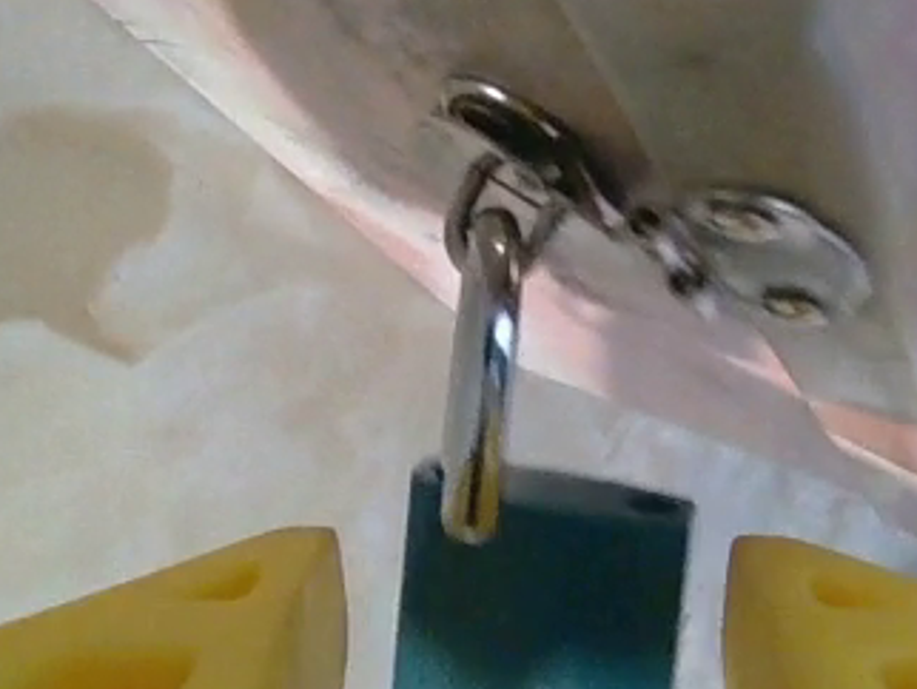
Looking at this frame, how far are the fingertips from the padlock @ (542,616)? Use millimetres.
~2 mm
